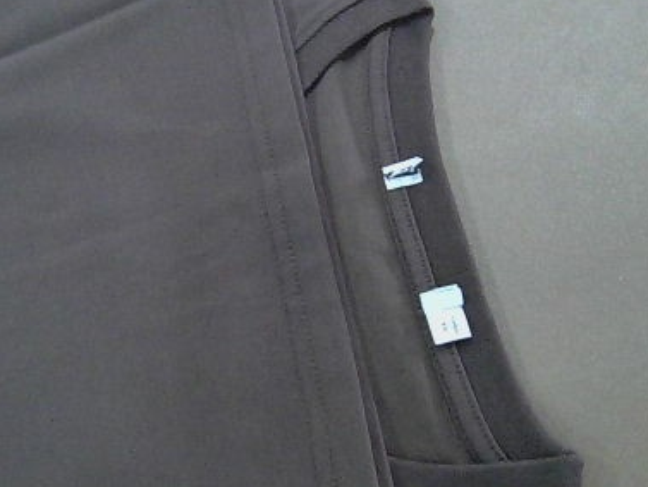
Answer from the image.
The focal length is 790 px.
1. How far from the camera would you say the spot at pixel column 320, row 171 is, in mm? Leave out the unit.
298
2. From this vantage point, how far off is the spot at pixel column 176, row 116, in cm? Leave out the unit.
32.5
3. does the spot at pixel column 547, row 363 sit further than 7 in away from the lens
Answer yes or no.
Yes.
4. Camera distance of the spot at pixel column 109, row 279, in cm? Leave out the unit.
30.8
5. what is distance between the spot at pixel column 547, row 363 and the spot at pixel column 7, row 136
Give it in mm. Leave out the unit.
246
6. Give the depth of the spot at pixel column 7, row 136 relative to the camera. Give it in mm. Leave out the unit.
348
